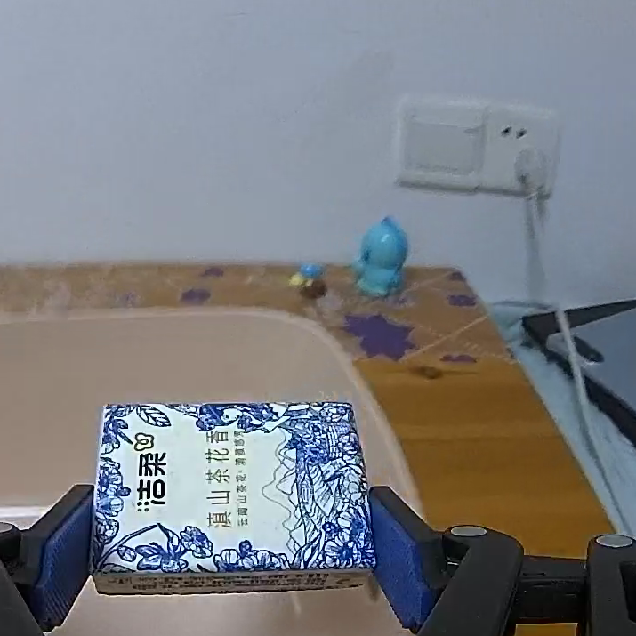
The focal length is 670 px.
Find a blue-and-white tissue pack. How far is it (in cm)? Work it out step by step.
Position in the image: (211, 499)
Endpoints: (93, 499), (367, 495)
Apparent size = √((367 - 93)² + (499 - 495)²) = 274 px
Physical size ≈ 5.6 cm
Distance = focal length · physical size / apparent size = 670 · 5.6 / 274 = 13.7 cm
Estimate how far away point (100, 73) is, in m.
0.589
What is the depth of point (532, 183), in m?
0.629
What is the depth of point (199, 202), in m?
0.654
